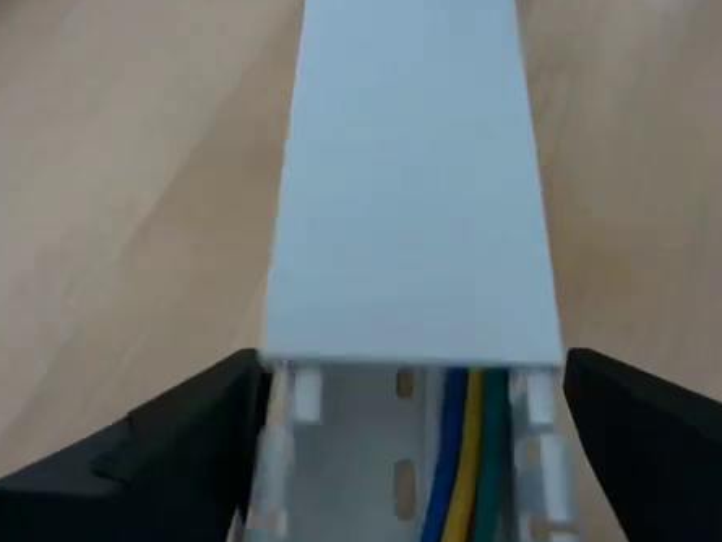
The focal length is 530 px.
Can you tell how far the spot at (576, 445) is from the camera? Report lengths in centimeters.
12.2 centimeters
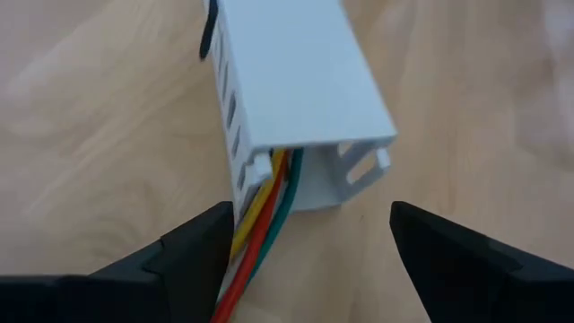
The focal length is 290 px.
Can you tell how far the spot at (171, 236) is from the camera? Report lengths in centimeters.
7.6 centimeters
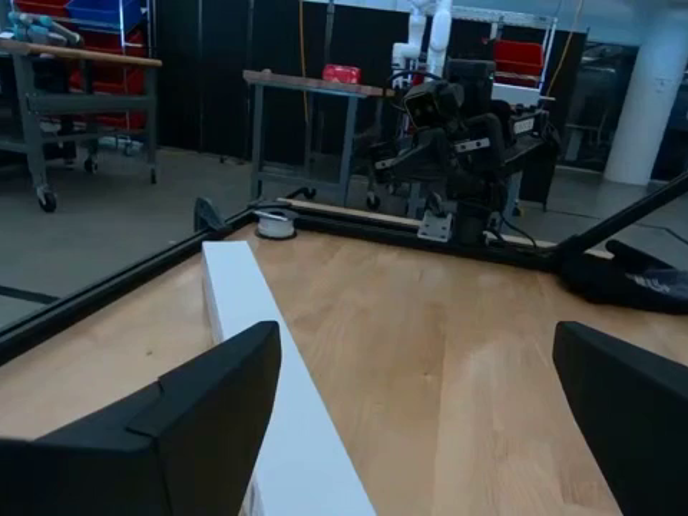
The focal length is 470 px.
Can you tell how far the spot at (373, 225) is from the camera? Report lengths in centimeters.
77.8 centimeters
